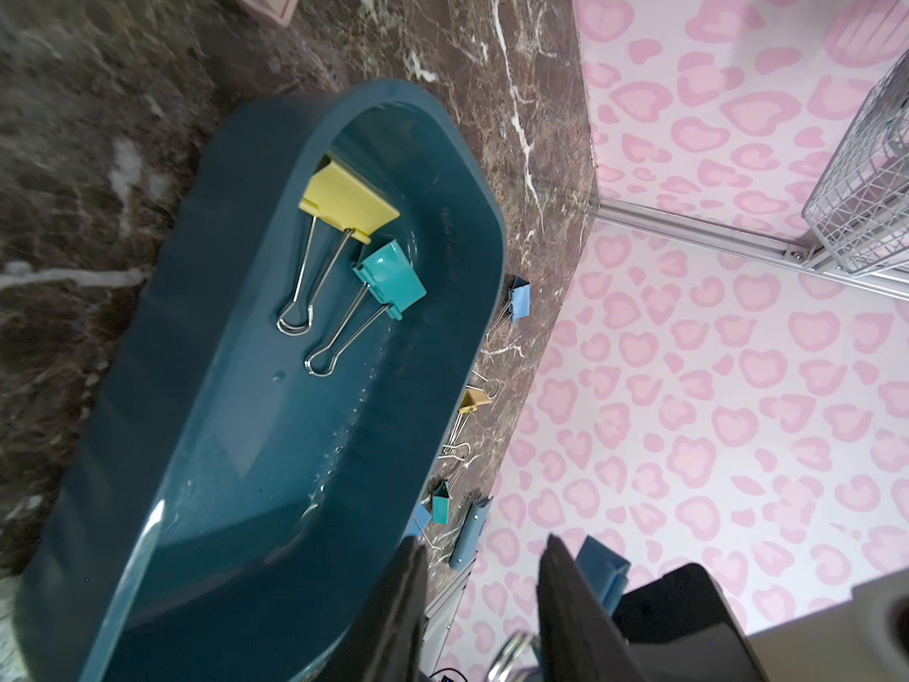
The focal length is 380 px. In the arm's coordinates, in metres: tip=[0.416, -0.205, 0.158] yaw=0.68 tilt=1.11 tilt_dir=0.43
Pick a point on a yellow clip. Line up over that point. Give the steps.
Yellow clip: pixel (342, 200)
Where the gripper would land: (156, 368)
Error right in the image ≈ 0.088 m
Error up in the image ≈ 0.034 m
Image right, in the arm's axes = (cos(yaw), sin(yaw)) = (cos(0.68), sin(0.68)) = (0.778, 0.629)
Image up, in the arm's axes = (-sin(yaw), cos(yaw)) = (-0.629, 0.778)
Move = error right × image right + error up × image up = 0.088 × (0.778, 0.629) + 0.034 × (-0.629, 0.778) = (0.047, 0.082) m
Target = tip + move = (0.416, -0.205) + (0.047, 0.082) = (0.463, -0.123) m
Length of the move = √(0.047² + 0.082²) = 0.095 m
Lined up before moving (within 0.02 m)? 0.095 ≥ 0.02, so no
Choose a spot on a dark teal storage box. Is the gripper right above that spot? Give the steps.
Dark teal storage box: pixel (194, 574)
Where the gripper would land: (156, 368)
Error right in the image ≈ -0.035 m (measured in the arm's xy plane; from this camera angle, the point appears right of the landing spot)
Error up in the image ≈ -0.105 m
Image right, in the arm's axes = (cos(yaw), sin(yaw)) = (cos(0.68), sin(0.68)) = (0.778, 0.629)
Image up, in the arm's axes = (-sin(yaw), cos(yaw)) = (-0.629, 0.778)
Move = error right × image right + error up × image up = -0.035 × (0.778, 0.629) + (-0.105) × (-0.629, 0.778) = (0.039, -0.104) m
Target = tip + move = (0.416, -0.205) + (0.039, -0.104) = (0.455, -0.309) m
Length of the move = √(0.039² + (-0.104)²) = 0.111 m
Lined up (within 0.02 m)? 0.111 ≥ 0.02, so no
